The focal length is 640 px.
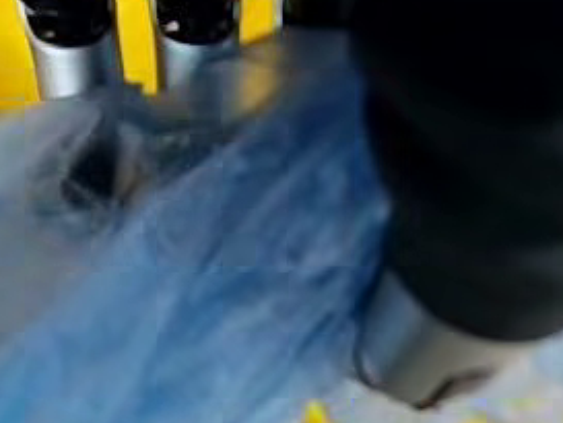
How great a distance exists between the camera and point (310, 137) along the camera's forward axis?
0.10 m

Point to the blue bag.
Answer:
(42, 419)

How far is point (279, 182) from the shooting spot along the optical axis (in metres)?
0.09

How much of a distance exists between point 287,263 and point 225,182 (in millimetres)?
15

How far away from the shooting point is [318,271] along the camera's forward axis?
9.3 centimetres

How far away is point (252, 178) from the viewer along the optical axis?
9.3cm

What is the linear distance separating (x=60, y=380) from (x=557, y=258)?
66 mm

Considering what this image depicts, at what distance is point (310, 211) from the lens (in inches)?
3.64

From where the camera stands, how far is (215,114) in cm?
10.0

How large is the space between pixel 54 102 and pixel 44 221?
2.7 centimetres

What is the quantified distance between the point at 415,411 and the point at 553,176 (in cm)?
6.6

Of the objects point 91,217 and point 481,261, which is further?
point 91,217

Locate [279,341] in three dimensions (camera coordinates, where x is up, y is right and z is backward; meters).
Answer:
(-0.019, 0.000, -0.094)

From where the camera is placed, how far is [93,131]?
104 millimetres

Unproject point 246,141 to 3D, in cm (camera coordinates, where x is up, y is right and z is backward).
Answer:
(1.0, -0.5, -9.5)

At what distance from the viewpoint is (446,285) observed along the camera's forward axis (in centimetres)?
7.9

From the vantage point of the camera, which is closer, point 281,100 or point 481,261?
point 481,261

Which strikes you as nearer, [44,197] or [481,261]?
[481,261]
